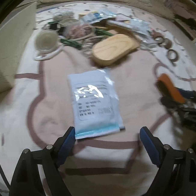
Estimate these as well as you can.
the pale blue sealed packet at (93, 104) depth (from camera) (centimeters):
13.0
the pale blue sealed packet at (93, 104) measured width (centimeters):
7.0
